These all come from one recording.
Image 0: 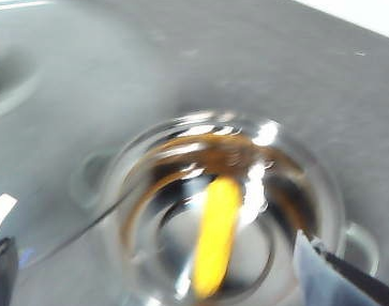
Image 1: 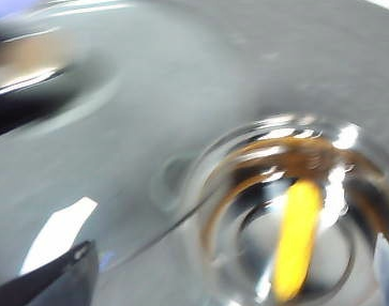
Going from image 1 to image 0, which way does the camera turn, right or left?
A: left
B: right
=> B
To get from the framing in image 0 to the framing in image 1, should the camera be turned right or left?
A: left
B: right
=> A
